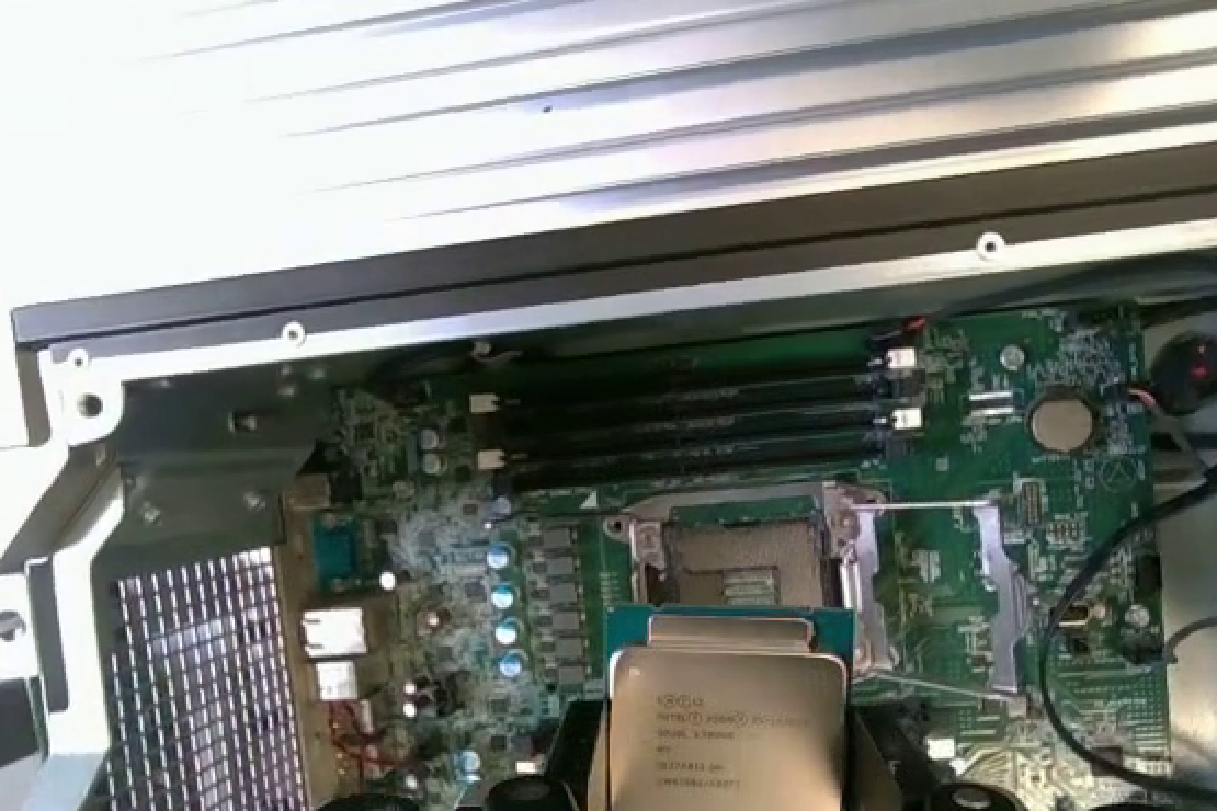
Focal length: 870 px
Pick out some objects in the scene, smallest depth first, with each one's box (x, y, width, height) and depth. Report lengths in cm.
black cable: [364, 344, 103, 46]; 30.2 cm
metal CPU socket: [664, 519, 163, 88]; 31.3 cm

